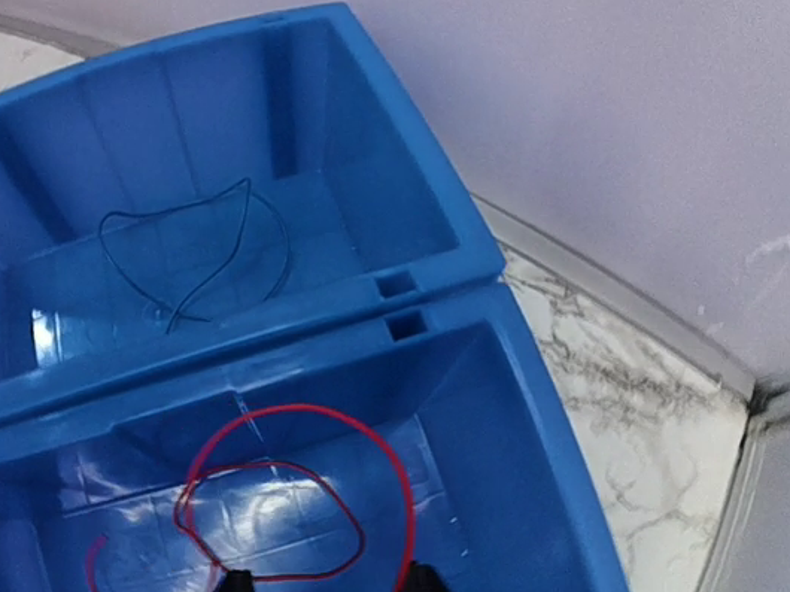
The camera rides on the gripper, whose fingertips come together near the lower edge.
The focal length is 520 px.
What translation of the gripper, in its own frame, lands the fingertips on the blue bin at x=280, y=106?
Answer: 0.023 m to the left, 0.083 m up, 0.205 m forward.
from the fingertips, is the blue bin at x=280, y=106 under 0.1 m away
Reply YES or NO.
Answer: NO.
